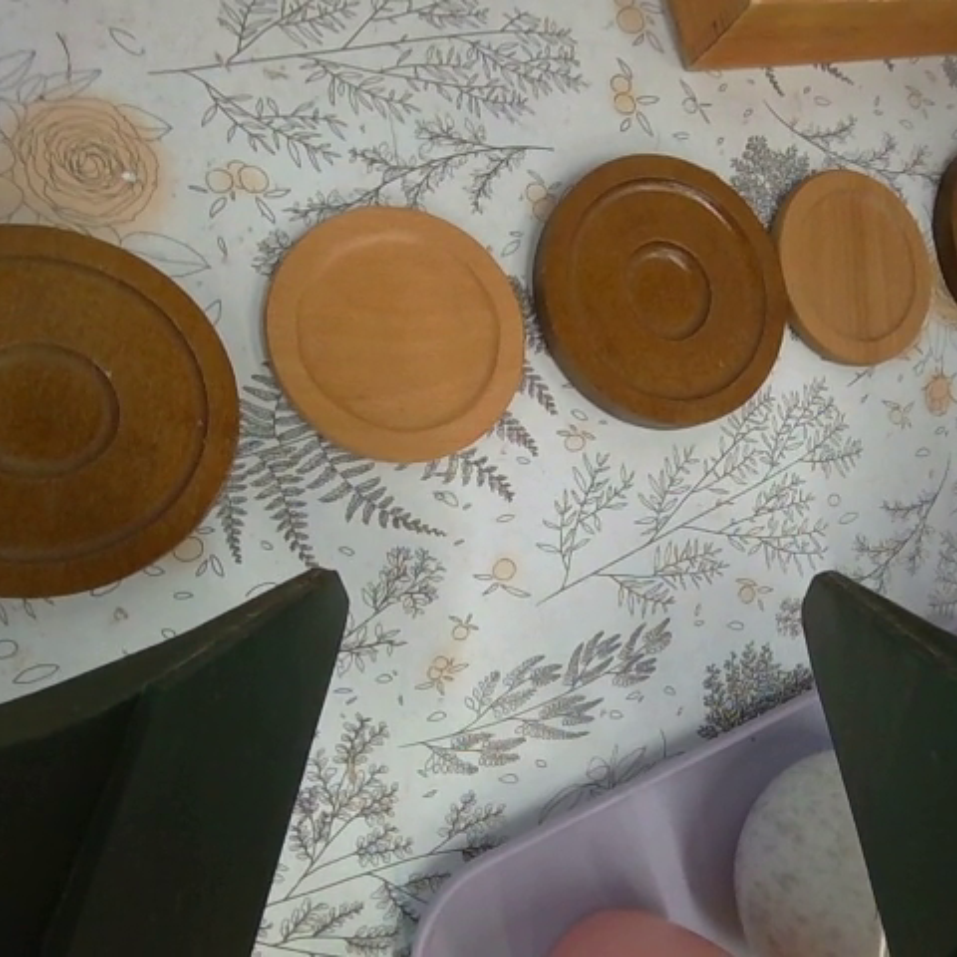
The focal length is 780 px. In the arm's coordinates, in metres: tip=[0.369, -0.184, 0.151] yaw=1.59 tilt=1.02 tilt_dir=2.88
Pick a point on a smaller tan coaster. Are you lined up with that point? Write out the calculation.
Smaller tan coaster: at (850, 240)
Spot straight below the gripper: (419, 571)
Error right in the image ~ 0.190 m
Error up in the image ~ 0.148 m
Image right, in the arm's axes = (cos(yaw), sin(yaw)) = (cos(1.59), sin(1.59)) = (-0.019, 1.000)
Image up, in the arm's axes = (-sin(yaw), cos(yaw)) = (-1.000, -0.019)
Move = error right * image right + error up * image up = 0.190 * (-0.019, 1.000) + 0.148 * (-1.000, -0.019) = (-0.152, 0.187) m
Target = tip + move = (0.369, -0.184) + (-0.152, 0.187) = (0.217, 0.003) m
Distance to move = sqrt((-0.152)**2 + 0.187**2) = 0.241 m
Lined up (within 0.02 m)? 0.241 >= 0.02, so no
